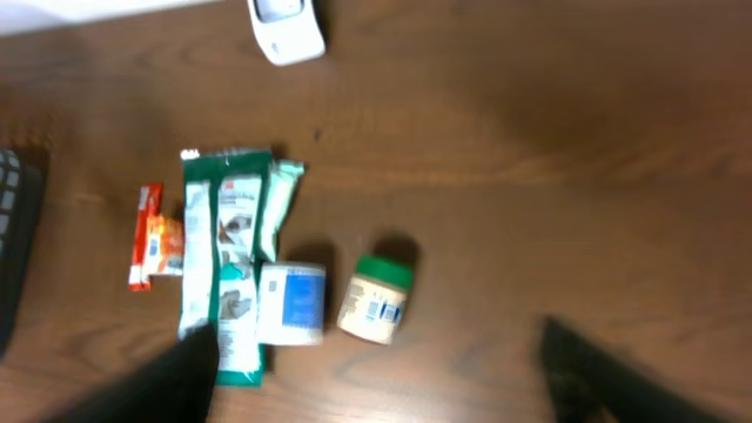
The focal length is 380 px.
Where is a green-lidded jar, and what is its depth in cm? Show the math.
Pixel: (371, 310)
Endpoints: (363, 338), (389, 260)
Span in pixels = √((389 - 363)² + (338 - 260)²) = 82 px
True span ≈ 8.4 cm
Depth = focal length · true span / span in pixels = 380 · 8.4 / 82 = 38.9 cm
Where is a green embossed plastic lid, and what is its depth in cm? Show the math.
Pixel: (377, 268)
Endpoints: (359, 261), (412, 281)
Span in pixels = √((412 - 359)² + (281 - 261)²) = 57 px
True span ≈ 6.1 cm
Depth = focal length · true span / span in pixels = 380 · 6.1 / 57 = 40.7 cm
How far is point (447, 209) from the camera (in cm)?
46.8
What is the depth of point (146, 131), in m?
0.599
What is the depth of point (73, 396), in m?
0.521
